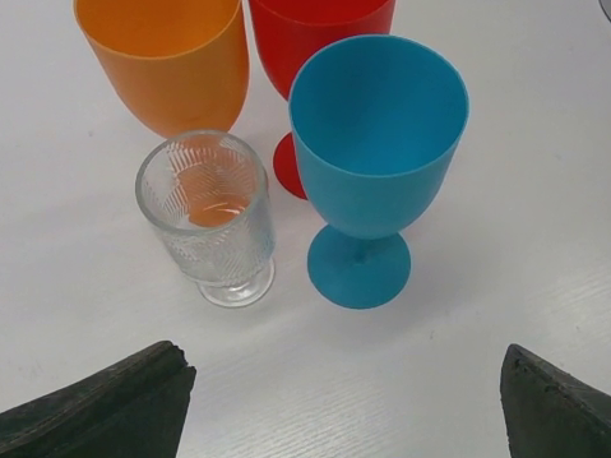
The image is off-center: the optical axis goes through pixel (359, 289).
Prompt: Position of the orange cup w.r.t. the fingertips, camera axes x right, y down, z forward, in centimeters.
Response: (-10.7, -16.8, 16.2)

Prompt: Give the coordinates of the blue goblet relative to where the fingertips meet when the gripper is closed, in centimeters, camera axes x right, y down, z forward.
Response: (1.6, -12.0, 14.4)

